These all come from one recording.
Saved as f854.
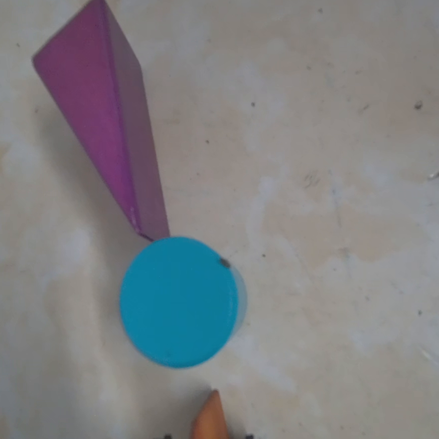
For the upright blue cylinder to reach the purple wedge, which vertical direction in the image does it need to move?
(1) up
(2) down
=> (1) up
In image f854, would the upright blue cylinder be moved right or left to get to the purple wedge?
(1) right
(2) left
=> (2) left
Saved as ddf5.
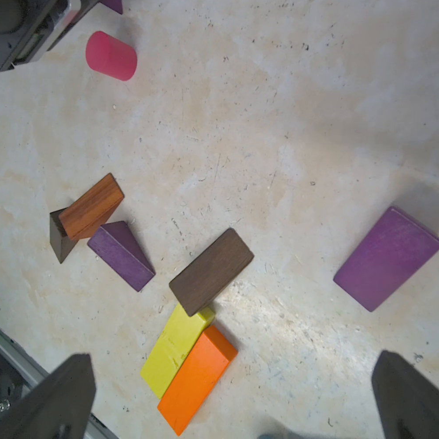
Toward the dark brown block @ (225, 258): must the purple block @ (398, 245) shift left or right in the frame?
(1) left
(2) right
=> (1) left
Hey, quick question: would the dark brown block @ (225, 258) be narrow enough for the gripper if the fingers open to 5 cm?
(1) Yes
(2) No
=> (1) Yes
